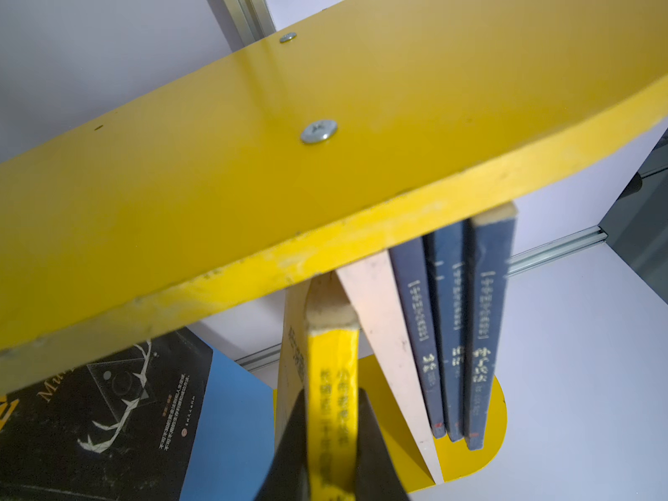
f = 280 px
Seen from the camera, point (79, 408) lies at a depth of 193 mm.
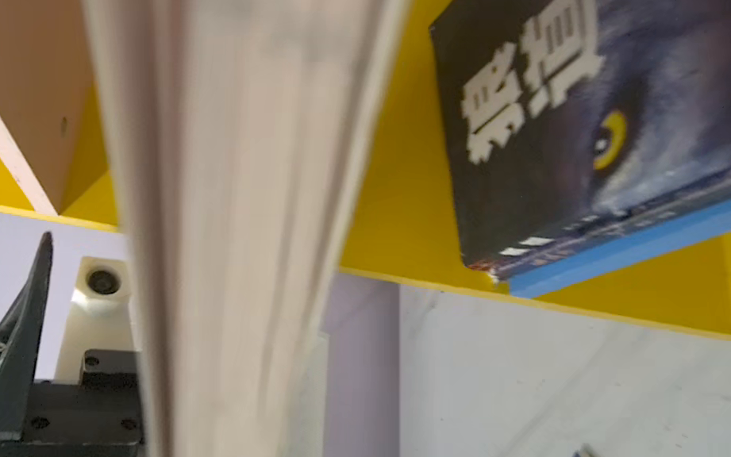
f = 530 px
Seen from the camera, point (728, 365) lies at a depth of 387 mm.
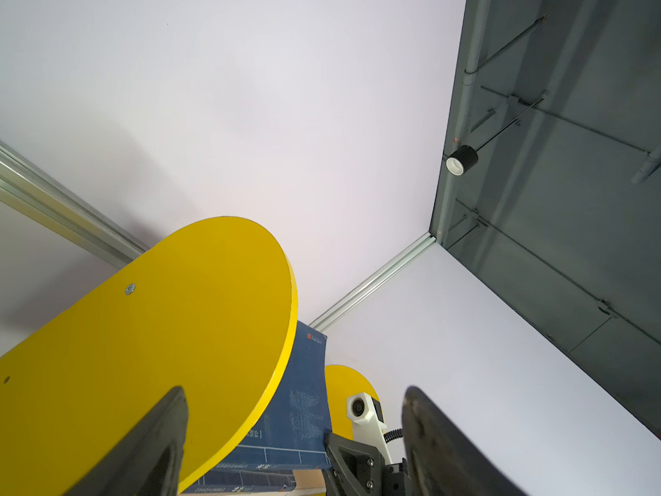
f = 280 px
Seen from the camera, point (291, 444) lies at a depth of 247 mm.
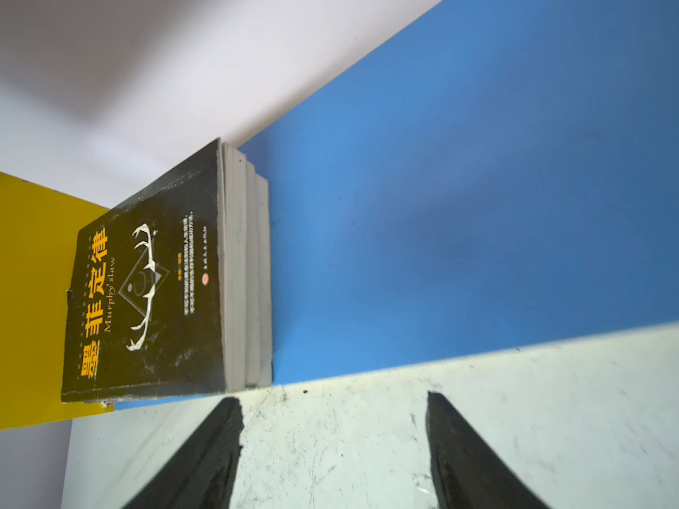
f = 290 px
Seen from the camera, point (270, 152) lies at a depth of 238 mm.
